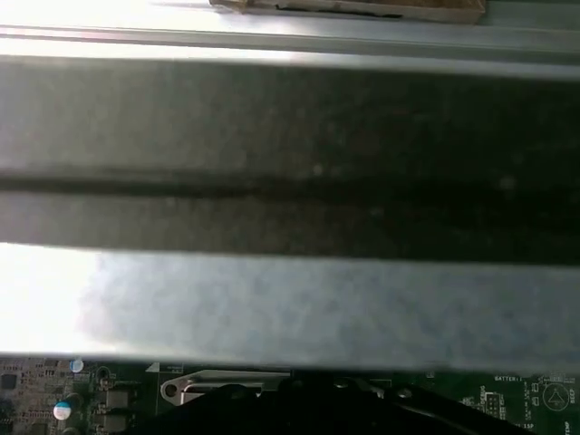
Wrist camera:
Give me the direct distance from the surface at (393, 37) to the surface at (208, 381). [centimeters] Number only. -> 21.1
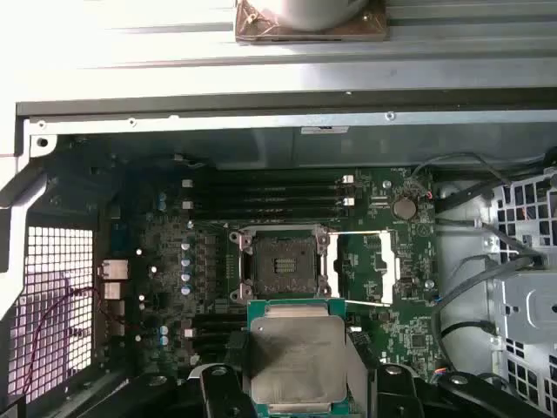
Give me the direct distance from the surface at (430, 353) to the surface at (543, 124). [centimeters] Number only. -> 21.2
